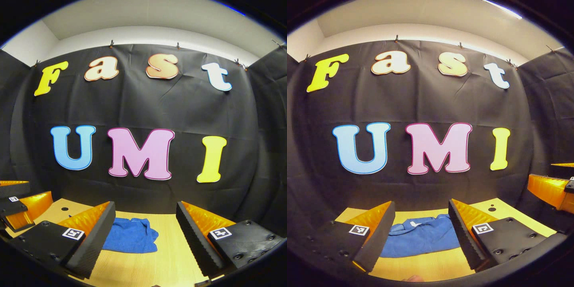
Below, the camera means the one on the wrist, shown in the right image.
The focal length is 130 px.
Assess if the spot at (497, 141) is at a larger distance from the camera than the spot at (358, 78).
Yes.
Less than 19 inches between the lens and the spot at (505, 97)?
No.
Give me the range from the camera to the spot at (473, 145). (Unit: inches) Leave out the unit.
24.5
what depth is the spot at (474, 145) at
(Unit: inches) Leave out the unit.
24.5
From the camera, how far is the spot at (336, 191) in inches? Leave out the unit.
20.7
